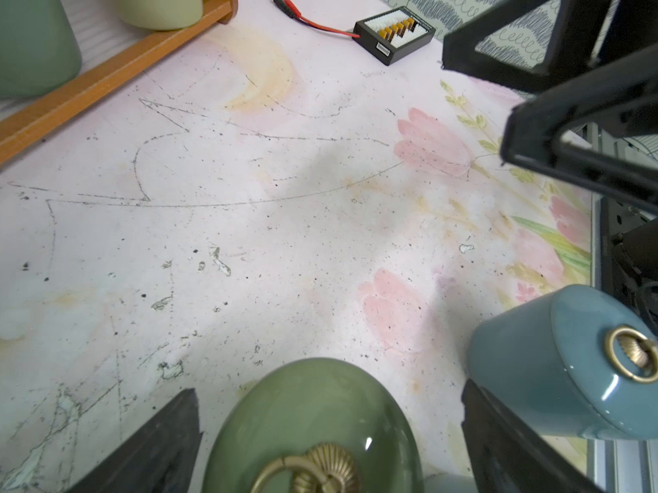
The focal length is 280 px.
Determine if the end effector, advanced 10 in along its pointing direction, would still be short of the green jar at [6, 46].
nope
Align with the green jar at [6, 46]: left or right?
left
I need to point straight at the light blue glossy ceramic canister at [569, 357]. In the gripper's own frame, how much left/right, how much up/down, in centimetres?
12.1 cm right, 2.5 cm down
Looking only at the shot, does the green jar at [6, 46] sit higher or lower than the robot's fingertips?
higher
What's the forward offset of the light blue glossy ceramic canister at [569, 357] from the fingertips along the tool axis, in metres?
0.042 m
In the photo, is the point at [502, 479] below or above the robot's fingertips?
below
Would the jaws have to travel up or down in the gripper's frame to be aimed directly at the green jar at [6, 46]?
up
